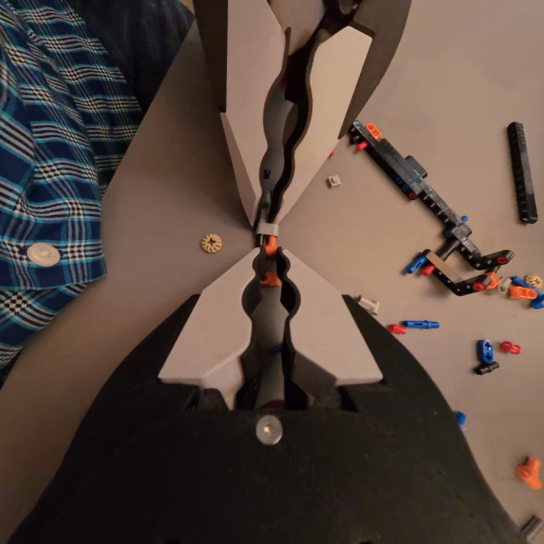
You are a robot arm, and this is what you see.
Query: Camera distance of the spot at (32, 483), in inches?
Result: Measured from the camera, the spot at (32, 483) is 4in away.
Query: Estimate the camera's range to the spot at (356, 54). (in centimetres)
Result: Relative to the camera, the spot at (356, 54) sits at a depth of 11cm.
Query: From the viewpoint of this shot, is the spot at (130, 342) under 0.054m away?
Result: No.
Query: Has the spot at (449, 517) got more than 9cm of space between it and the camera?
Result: No.
